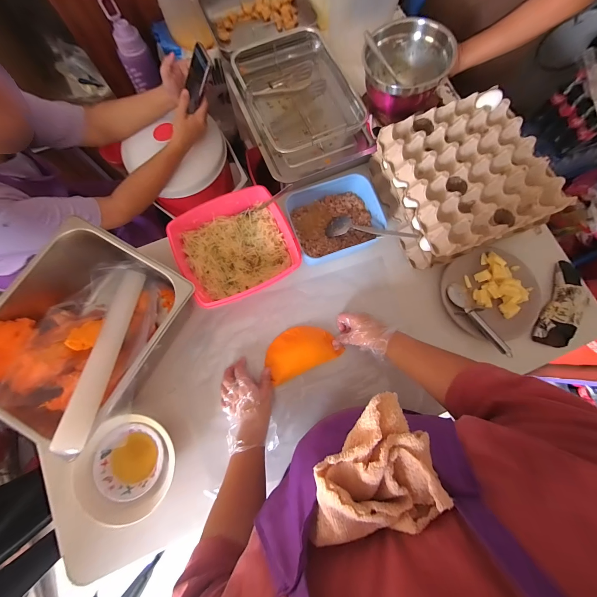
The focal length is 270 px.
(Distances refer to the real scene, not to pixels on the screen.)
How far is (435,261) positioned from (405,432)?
1.524 feet

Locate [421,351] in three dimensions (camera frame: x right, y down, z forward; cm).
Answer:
(20.7, 8.9, 45.9)

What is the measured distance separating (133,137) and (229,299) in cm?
57.3

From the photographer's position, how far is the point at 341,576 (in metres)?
0.196

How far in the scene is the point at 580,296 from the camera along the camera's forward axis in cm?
58.3

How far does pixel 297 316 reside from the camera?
0.599 m

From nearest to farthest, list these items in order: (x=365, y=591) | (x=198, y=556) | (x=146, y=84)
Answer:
(x=365, y=591), (x=198, y=556), (x=146, y=84)

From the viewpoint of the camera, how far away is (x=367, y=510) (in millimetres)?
193

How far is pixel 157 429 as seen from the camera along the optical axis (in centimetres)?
49.3

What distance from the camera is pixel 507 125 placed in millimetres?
565

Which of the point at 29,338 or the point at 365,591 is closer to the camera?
the point at 365,591

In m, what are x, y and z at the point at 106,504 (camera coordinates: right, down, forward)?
(-0.330, 0.355, 0.468)

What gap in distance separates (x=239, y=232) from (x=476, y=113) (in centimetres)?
55.0

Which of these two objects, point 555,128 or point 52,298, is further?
point 555,128

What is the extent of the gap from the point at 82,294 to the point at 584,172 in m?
1.829

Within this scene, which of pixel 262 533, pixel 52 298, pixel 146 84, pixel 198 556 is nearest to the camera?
pixel 262 533

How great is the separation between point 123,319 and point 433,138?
71.8cm

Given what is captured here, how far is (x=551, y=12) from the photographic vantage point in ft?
1.786

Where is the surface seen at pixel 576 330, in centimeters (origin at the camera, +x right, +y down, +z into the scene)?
(60.3, 6.8, 58.9)

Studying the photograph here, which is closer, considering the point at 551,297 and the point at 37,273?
the point at 37,273

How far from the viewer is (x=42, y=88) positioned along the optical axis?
1019 millimetres

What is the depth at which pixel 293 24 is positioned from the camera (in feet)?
2.233

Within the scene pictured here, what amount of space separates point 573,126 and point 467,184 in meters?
0.875
